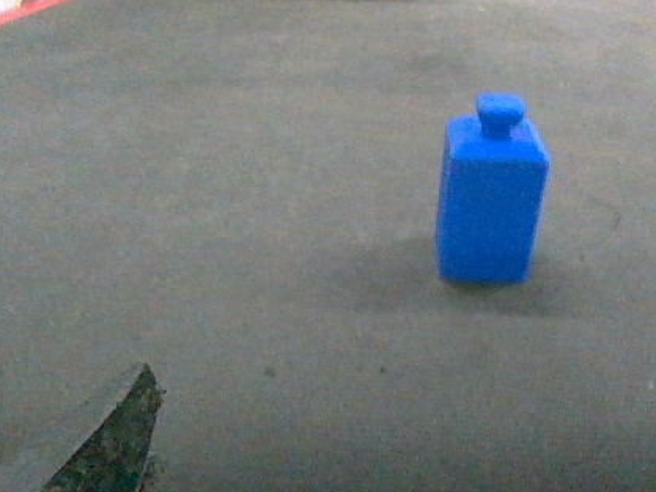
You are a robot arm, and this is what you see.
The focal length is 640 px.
Give me the depth of the spot at (85, 280).
a. 13 inches
b. 7 inches
=> a. 13 inches
What's the depth to the spot at (153, 172)?
a. 17 inches
b. 29 inches
c. 49 inches
d. 10 inches
=> a. 17 inches
i need the depth for the spot at (570, 49)
a. 21 inches
b. 63 inches
c. 44 inches
d. 30 inches
=> d. 30 inches
How much is the distance from the spot at (85, 280) to the spot at (570, 49)?
a. 26 inches
b. 14 inches
c. 8 inches
d. 47 inches
=> a. 26 inches
Tell me the depth offset from the spot at (213, 154) to the spot at (162, 79).
a. 13 inches
b. 3 inches
c. 6 inches
d. 1 inch
=> c. 6 inches
Say the depth of the spot at (118, 246).
a. 30 inches
b. 14 inches
=> b. 14 inches
Depth reading at the spot at (626, 8)?
a. 58 inches
b. 40 inches
=> b. 40 inches
Estimate, in the real 3D scene, the distance from the spot at (626, 8) to the spot at (118, 246).
a. 149 inches
b. 76 inches
c. 38 inches
d. 20 inches
=> c. 38 inches
